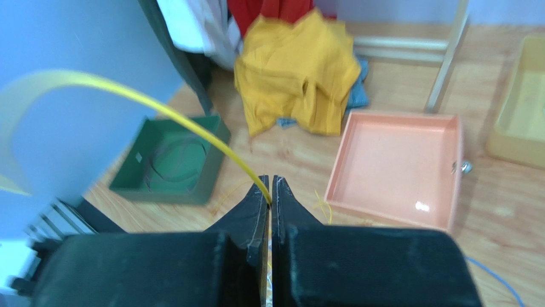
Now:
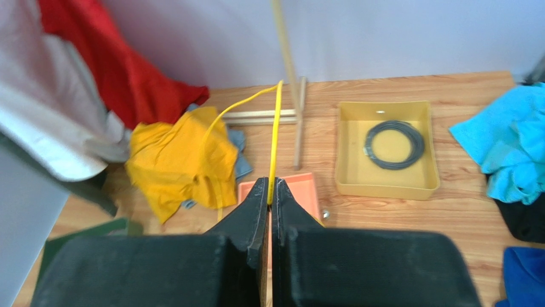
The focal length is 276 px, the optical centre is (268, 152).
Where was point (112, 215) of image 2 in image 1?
[206, 110]
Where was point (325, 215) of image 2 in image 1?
[464, 168]
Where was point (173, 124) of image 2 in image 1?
[296, 25]
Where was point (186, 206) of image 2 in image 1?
[282, 125]
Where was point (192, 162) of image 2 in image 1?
[307, 66]
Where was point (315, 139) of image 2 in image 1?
[465, 87]
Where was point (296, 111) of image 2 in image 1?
[447, 45]
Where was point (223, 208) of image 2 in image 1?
[322, 135]
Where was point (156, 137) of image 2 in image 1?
[274, 38]
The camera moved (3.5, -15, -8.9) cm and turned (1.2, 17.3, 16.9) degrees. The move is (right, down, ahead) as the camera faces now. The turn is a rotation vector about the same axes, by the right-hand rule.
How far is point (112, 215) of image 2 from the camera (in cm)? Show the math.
In image 1: (206, 110)
Lens distortion: small
Corrected for the turn = (206, 110) rotated by (-1.2, -17.3, -16.9) degrees = (100, 146)
Disparity in y = 146 - 215 = -69 px
Pixels from centre = 146 - 152 = -6 px
Depth = (focal length * move down - pixels from centre * move ahead) / disparity = (276 * (-15) - (-6) * (-8.9)) / (-69) = (-4140 - 53.4) / (-69) = -4193.4 / (-69) = 60.8 cm
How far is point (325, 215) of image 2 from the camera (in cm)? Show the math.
In image 1: (464, 168)
Lens distortion: small
Corrected for the turn = (464, 168) rotated by (-1.2, -17.3, -16.9) degrees = (357, 133)
Disparity in y = 133 - 215 = -82 px
Pixels from centre = 133 - 152 = -19 px
Depth = (focal length * move down - pixels from centre * move ahead) / disparity = (276 * (-15) - (-19) * (-8.9)) / (-82) = (-4140 - 169.1) / (-82) = -4309.1 / (-82) = 52.6 cm
